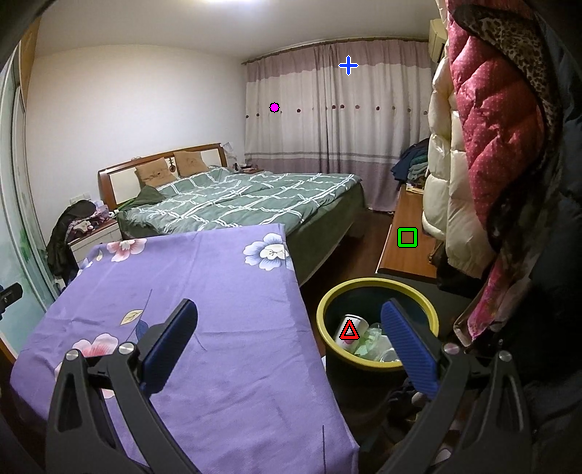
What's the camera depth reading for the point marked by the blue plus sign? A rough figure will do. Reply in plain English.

The distance between the lens and the point marked by the blue plus sign is 2.3 metres.

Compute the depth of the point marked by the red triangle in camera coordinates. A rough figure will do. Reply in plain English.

The point marked by the red triangle appears at a camera distance of 0.4 metres.

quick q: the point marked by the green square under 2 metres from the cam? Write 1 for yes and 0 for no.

1

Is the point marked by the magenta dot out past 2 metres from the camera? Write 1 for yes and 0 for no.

1

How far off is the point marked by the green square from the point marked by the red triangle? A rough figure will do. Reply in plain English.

The straight-line distance between the point marked by the red triangle and the point marked by the green square is 0.7 metres.

